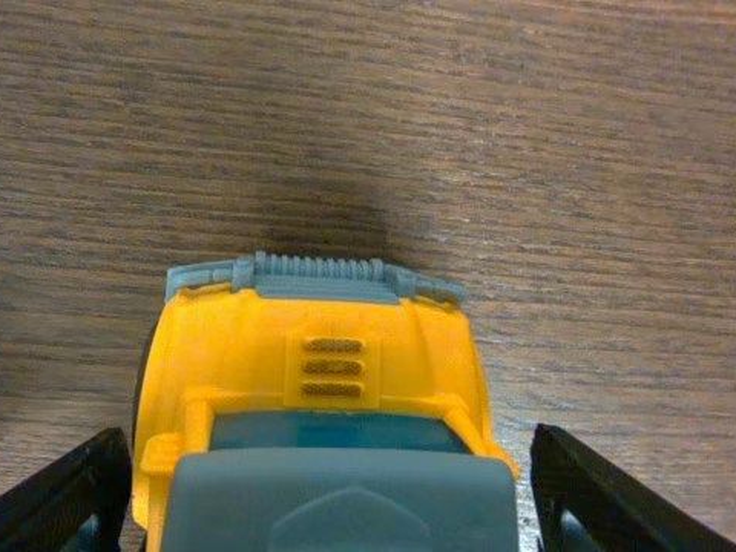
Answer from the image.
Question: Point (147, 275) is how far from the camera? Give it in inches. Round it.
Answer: Maybe 4 in.

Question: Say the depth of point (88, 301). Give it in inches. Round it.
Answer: About 4 in from the camera.

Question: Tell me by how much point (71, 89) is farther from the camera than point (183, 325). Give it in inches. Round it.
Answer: 1 in more distance.

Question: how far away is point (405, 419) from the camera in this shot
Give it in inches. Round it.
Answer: Maybe 3 in.

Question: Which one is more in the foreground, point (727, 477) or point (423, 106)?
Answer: Closer: point (423, 106)

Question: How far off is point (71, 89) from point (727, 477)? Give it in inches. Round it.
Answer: About 7 in apart.

